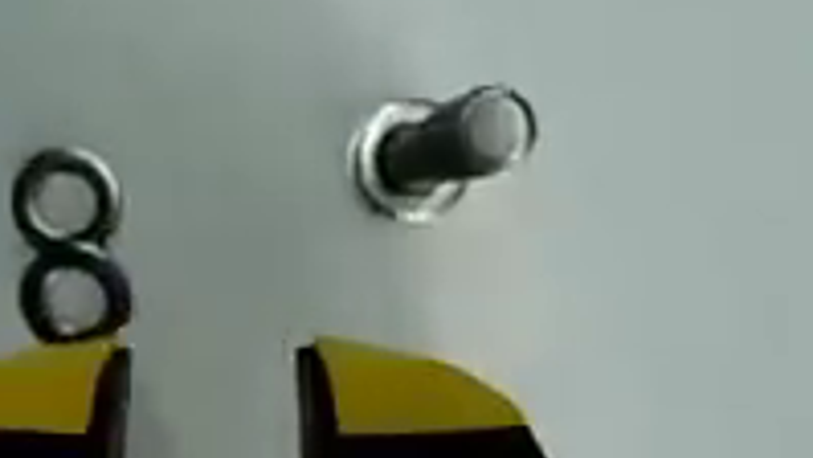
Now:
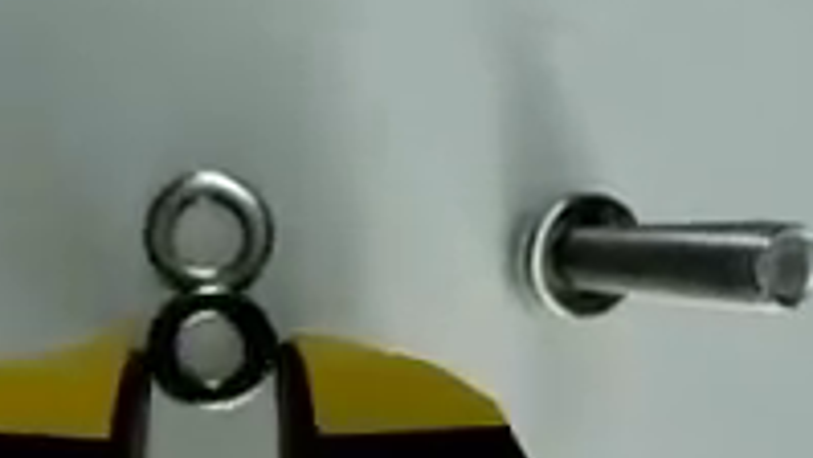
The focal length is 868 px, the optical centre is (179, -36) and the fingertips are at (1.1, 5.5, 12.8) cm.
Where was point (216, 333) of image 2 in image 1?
[76, 284]
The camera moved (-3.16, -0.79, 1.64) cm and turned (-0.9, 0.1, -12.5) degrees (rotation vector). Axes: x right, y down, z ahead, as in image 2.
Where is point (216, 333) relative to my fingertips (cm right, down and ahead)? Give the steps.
In image 1: (76, 284)
Lens distortion: noticeable, but triangulation still works here
Without the rotation = (76, 284) rotated by (0.9, -0.1, 12.5) degrees = (10, 239)
Parallax in x = 10 - 216 = -206 px
Pixels from centre = 10 - 179 = -169 px
Depth = (focal length * move right - pixels from centre * move ahead) / parallax = (868 * (-3.16) - (-169) * 1.64) / (-206) = (-2742.88 - (-277.16)) / (-206) = -2465.72 / (-206) = 12.0 cm
Right of the camera ~ 0.5 cm
Down from the camera ~ 5.4 cm
Offset = (right, down, depth) - fingertips = (0.5, 5.4, 12.0) - (1.1, 5.5, 12.8) = (-0.6, -0.1, -0.8) cm
Between the fingers? yes
